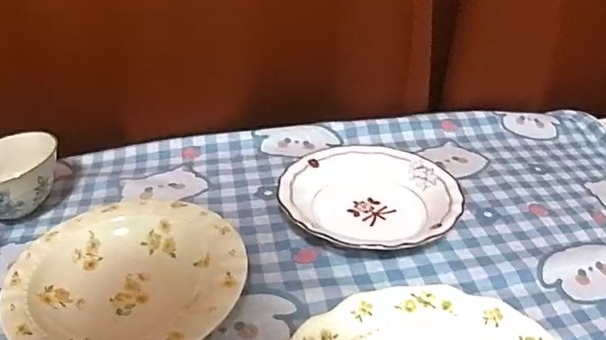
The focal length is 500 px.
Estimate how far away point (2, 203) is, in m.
0.443
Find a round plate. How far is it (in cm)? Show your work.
Location: (367, 197)
Endpoints: (277, 192), (463, 202)
Span in pixels = √((463 - 277)² + (202 - 192)²) = 186 px
Actual span ≈ 17.5 cm
Depth = focal length × actual span / span in pixels = 500 × 17.5 / 186 = 47.0 cm
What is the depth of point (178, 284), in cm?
39.8
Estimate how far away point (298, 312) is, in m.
0.383
